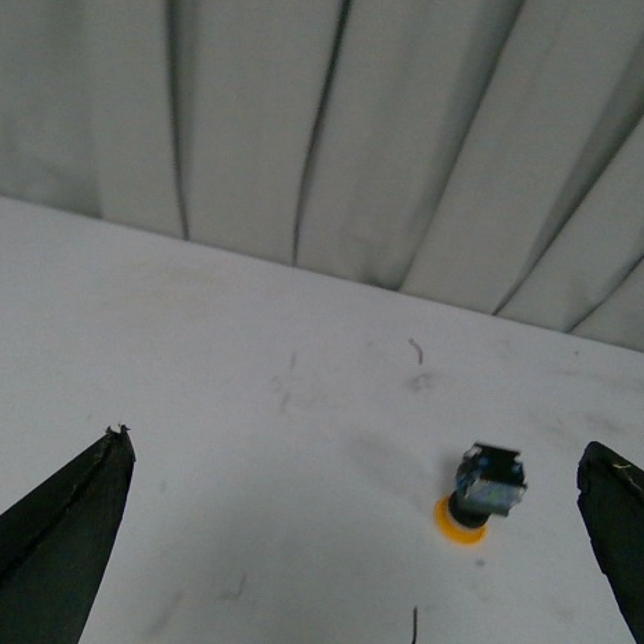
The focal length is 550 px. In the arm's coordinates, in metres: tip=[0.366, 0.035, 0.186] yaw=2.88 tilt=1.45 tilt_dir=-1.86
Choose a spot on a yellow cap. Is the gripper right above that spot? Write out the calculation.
Yellow cap: at (453, 530)
Going straight down, the gripper lands: below the image
Error right in the image ~ 0.151 m
Error up in the image ~ 0.153 m
Image right, in the arm's axes = (cos(yaw), sin(yaw)) = (cos(2.88), sin(2.88)) = (-0.966, 0.259)
Image up, in the arm's axes = (-sin(yaw), cos(yaw)) = (-0.259, -0.966)
Move = error right * image right + error up * image up = 0.151 * (-0.966, 0.259) + 0.153 * (-0.259, -0.966) = (-0.185, -0.109) m
Target = tip + move = (0.366, 0.035) + (-0.185, -0.109) = (0.181, -0.074) m
Length of the move = sqrt((-0.185)**2 + (-0.109)**2) = 0.215 m
Lined up (within 0.02 m)? 0.215 >= 0.02, so no
